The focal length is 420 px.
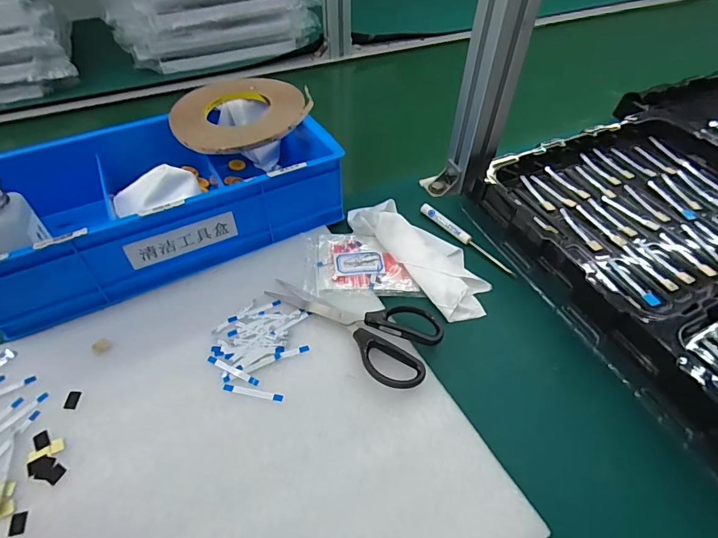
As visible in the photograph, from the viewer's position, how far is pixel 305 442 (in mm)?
318

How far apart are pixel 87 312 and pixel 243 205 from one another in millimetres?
174

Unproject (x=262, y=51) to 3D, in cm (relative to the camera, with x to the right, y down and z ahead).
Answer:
(-18.3, -41.4, 79.1)

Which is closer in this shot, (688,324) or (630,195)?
(688,324)

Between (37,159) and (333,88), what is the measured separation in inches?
22.15

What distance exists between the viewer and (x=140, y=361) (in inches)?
14.11

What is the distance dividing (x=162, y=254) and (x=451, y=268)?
28.2 centimetres

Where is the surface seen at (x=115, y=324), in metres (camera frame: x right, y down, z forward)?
(-0.222, 0.051, 0.380)

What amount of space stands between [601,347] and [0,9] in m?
0.966

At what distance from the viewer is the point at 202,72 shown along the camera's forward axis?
2.527 ft

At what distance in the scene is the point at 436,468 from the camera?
310 mm

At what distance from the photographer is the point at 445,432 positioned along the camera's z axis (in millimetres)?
325

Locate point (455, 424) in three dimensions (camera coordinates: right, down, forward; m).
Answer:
(0.074, 0.119, 0.329)

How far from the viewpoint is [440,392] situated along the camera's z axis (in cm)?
34.5

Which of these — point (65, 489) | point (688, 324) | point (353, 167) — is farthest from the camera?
point (353, 167)

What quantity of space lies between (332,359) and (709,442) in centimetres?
28.4

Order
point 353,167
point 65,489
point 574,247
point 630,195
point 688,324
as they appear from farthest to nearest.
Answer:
1. point 353,167
2. point 630,195
3. point 574,247
4. point 688,324
5. point 65,489

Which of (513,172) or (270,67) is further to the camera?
(270,67)

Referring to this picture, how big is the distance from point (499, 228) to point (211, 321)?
0.307 m

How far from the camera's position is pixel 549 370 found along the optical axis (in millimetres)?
378

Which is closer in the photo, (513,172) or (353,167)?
(513,172)

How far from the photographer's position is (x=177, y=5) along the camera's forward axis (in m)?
0.690

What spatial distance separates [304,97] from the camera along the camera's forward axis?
1.627 feet
